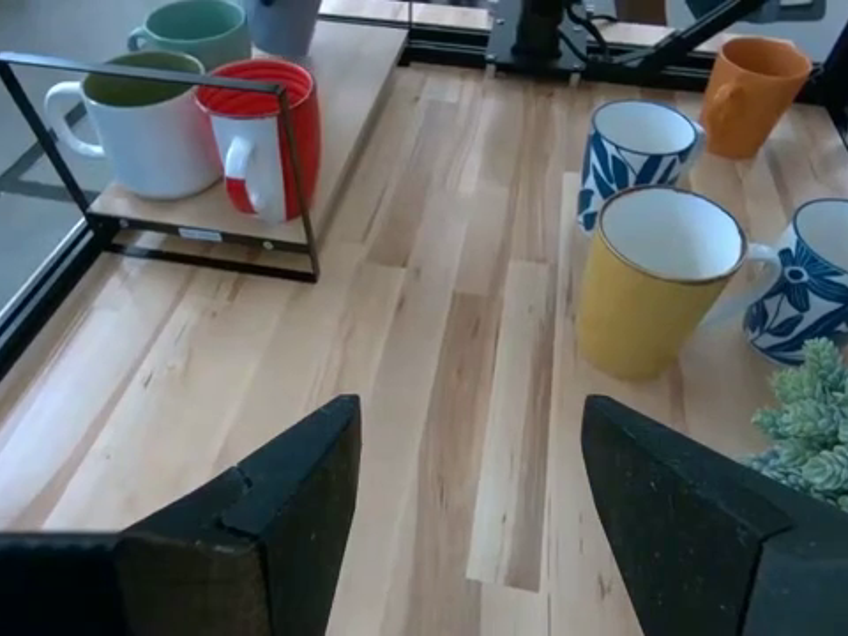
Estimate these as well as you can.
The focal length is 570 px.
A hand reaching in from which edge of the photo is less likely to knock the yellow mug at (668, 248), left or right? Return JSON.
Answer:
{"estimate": "left"}
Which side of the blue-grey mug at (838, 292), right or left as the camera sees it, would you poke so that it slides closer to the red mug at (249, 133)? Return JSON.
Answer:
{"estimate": "right"}
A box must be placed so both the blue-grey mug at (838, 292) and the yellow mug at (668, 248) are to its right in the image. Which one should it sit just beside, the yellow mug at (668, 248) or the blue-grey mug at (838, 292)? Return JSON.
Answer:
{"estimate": "the yellow mug"}
